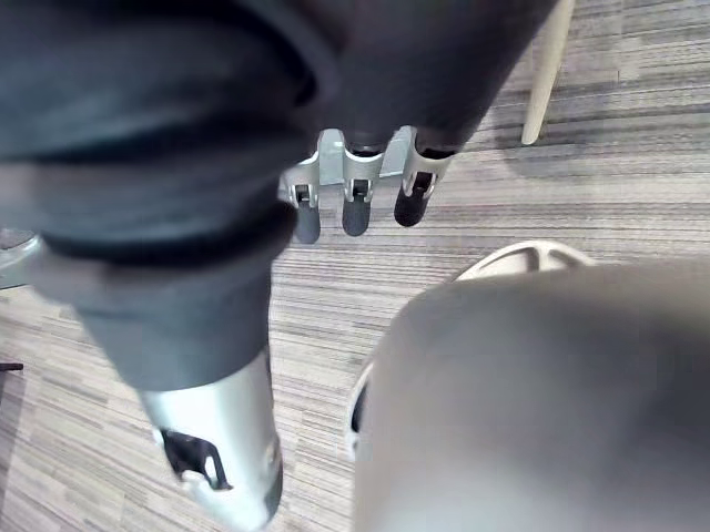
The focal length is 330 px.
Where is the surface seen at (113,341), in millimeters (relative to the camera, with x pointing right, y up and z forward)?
(-34, -9, 48)

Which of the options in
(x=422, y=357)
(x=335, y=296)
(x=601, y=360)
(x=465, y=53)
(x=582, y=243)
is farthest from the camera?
(x=335, y=296)

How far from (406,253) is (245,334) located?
1.924 ft

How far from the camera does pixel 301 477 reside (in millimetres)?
621

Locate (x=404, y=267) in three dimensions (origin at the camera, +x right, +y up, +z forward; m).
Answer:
(0.110, 0.021, 0.621)

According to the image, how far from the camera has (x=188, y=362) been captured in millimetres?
52

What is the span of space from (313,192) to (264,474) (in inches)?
4.98

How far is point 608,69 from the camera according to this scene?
1.796 feet

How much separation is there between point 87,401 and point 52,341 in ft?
0.871

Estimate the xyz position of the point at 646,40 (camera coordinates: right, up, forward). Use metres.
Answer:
(0.498, 0.395, 0.532)

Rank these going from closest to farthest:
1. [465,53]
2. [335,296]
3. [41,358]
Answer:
[465,53] → [335,296] → [41,358]

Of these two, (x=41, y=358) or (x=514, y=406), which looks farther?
(x=41, y=358)

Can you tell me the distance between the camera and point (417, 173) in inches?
5.03

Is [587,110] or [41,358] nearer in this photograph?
[587,110]

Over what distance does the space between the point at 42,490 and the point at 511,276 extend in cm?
133.7

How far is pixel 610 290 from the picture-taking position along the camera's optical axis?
86 mm

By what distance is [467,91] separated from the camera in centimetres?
6.2

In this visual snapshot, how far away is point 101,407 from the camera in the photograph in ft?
2.854

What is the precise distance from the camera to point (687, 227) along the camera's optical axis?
18.40 inches

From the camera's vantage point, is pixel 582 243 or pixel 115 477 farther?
pixel 115 477

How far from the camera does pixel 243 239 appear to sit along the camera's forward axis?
48mm

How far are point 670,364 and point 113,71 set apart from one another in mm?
108

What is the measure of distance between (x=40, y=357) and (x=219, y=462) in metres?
1.347
